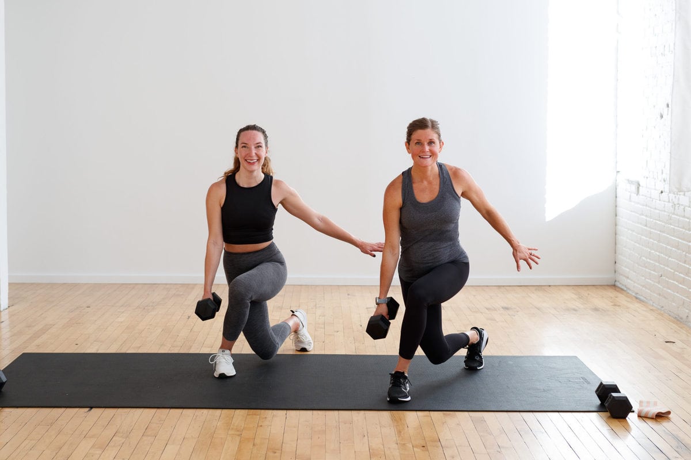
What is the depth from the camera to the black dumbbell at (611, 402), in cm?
330.5
